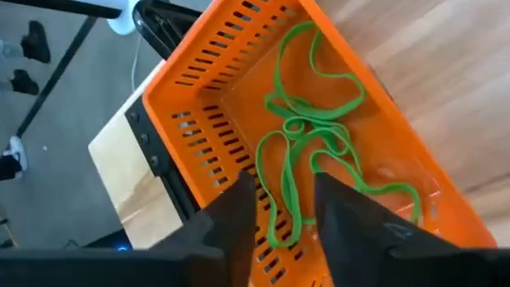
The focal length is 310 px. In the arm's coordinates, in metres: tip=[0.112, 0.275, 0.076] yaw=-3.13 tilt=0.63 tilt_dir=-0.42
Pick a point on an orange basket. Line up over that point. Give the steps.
Orange basket: at (211, 84)
Going straight down, the gripper lands at: (350, 154)
Gap right in the picture ≈ -0.087 m
Gap up in the picture ≈ 0.041 m
Picture right, in the arm's axes = (cos(yaw), sin(yaw)) = (cos(-3.13), sin(-3.13)) = (-1.000, -0.012)
Picture up, in the arm's axes = (-sin(yaw), cos(yaw)) = (0.012, -1.000)
Move = gap right · picture right + gap up · picture up = -0.087 · (-1.000, -0.012) + 0.041 · (0.012, -1.000) = (0.087, -0.040) m
New position = tip + move = (0.112, 0.275) + (0.087, -0.040) = (0.199, 0.235) m
Length of the move = √(0.087² + (-0.040)²) = 0.096 m
Lined up before the move (within 0.02 m)? 0.096 ≥ 0.02, so no
